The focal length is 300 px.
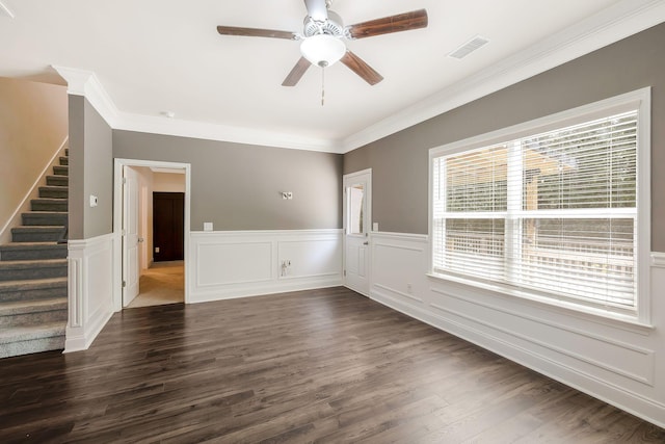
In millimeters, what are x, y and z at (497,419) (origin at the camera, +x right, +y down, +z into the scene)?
(1102, 1321, 2004)

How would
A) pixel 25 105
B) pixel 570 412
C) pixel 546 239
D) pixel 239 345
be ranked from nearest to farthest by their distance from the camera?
pixel 570 412, pixel 546 239, pixel 239 345, pixel 25 105

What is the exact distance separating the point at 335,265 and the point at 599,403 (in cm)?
407

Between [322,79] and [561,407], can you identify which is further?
[322,79]

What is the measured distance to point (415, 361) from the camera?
9.16ft

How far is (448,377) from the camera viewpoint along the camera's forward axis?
251 cm

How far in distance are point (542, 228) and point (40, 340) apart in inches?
192

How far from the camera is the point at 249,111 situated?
4098 mm

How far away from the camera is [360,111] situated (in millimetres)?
4082

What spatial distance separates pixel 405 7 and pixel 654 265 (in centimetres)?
240

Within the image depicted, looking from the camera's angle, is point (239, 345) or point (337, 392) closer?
point (337, 392)

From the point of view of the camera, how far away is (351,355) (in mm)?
2918

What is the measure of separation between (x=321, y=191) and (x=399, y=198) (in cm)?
178

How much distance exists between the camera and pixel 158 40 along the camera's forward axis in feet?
8.04

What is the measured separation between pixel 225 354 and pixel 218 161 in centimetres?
305

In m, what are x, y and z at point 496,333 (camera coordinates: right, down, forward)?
(1.62, 1.10, 2.96)

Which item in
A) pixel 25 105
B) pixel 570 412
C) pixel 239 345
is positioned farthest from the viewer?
pixel 25 105

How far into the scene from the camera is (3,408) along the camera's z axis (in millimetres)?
2084

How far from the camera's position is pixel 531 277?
2.72 metres

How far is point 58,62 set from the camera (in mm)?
2830

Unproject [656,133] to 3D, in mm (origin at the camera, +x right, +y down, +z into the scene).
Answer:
(2120, -578, 1961)

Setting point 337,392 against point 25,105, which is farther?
point 25,105

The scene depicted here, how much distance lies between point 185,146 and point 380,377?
4.19m
